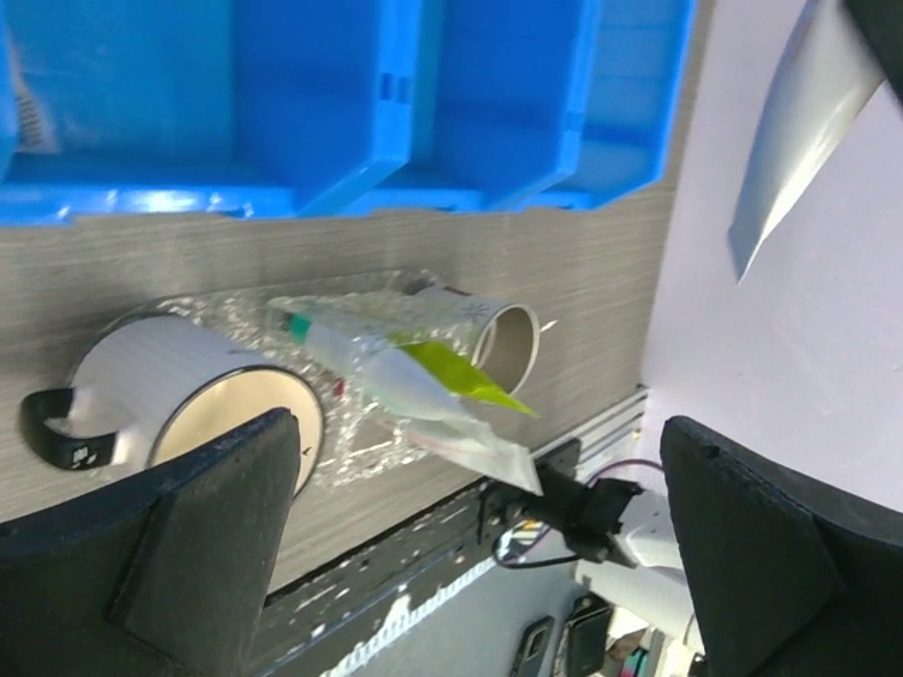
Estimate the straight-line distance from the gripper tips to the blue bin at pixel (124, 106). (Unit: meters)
0.250 m

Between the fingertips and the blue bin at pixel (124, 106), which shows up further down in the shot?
the fingertips

